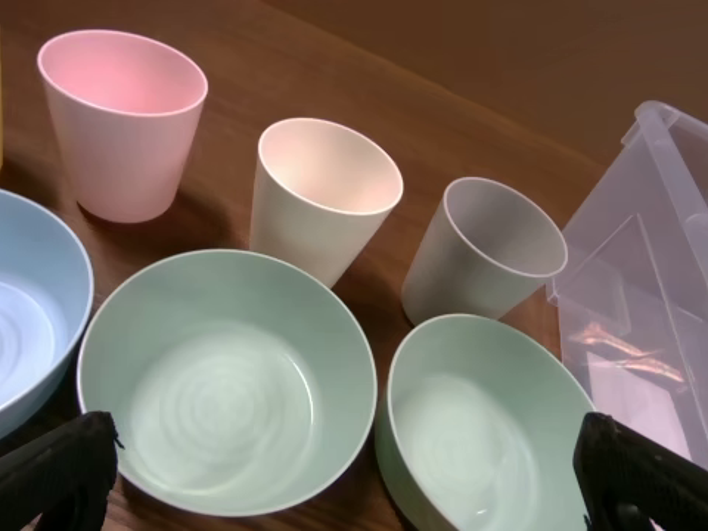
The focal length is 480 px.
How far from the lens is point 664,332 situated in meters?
0.243

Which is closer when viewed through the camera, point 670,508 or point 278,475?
point 670,508

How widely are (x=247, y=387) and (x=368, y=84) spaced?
14.84 inches

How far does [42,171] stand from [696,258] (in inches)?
13.95

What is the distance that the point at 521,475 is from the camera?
255mm

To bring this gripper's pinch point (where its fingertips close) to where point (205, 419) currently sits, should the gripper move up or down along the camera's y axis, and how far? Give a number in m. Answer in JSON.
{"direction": "down", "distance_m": 0.038}

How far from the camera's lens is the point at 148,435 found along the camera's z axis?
0.207 m

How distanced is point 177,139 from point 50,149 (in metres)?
0.116

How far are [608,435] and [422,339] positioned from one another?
0.160 m

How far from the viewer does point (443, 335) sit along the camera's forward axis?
25.4cm

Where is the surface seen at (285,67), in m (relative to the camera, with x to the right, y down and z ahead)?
(-0.068, -0.197, 0.475)

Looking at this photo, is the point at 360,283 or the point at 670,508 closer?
the point at 670,508

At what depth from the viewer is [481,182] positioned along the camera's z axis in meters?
0.280

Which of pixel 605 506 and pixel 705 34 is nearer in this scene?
pixel 605 506

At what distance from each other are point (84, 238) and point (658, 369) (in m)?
0.312

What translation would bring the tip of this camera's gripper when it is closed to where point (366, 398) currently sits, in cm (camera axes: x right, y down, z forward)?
(0.7, 2.5, 11.5)

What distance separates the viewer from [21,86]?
0.328m

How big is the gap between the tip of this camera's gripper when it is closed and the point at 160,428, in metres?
0.148

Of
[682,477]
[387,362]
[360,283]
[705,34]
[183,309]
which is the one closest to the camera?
[682,477]

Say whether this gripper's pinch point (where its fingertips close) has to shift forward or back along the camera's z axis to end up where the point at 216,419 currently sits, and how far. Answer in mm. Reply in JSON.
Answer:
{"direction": "forward", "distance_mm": 127}

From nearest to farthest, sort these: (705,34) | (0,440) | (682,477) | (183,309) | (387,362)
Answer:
(682,477)
(0,440)
(183,309)
(387,362)
(705,34)

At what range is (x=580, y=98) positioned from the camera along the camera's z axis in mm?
550

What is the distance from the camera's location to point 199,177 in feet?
1.079

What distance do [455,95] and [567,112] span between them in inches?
5.26

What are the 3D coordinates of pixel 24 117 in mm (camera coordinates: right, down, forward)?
(-217, -97, 310)

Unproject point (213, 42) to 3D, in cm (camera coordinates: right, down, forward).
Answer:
(-13.6, -21.6, 46.0)

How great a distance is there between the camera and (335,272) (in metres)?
0.268
